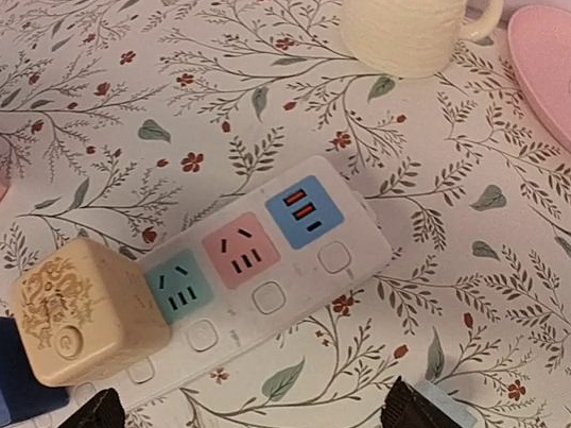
Is it true that the white power strip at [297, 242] is within 42 millimeters of the gripper's pointing axis?
[A] Yes
[B] No
-> A
would the gripper's fingertips end up short of the white power strip after going 200 millimeters forward?
[A] No
[B] Yes
-> A
